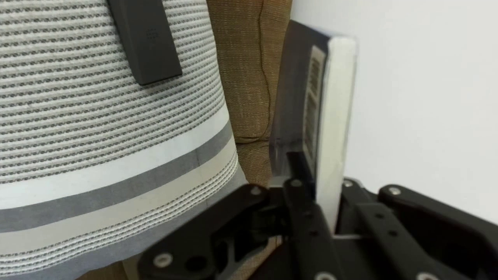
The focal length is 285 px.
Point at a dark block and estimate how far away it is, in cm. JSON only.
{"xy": [149, 43], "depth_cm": 24.9}
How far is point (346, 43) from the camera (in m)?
0.099
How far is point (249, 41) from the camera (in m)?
0.539
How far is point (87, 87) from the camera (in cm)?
23.7
